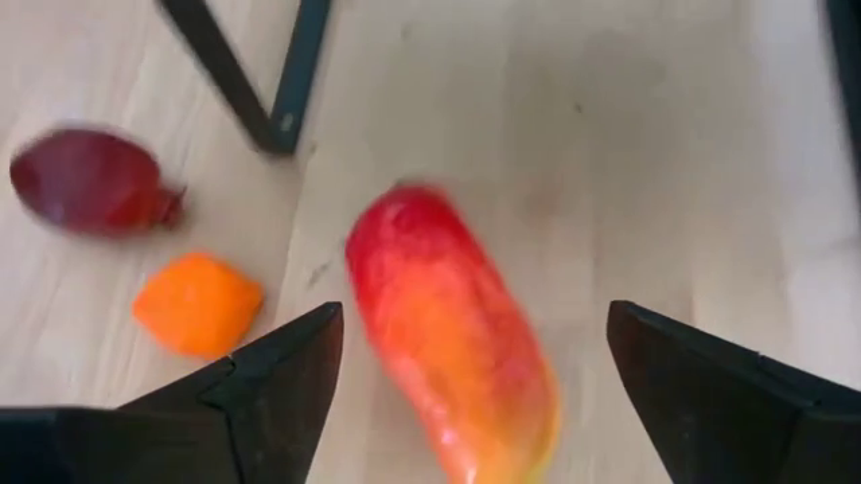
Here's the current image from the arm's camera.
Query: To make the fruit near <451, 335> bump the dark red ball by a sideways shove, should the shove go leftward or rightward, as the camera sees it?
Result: leftward
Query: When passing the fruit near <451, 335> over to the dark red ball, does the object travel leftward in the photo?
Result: yes
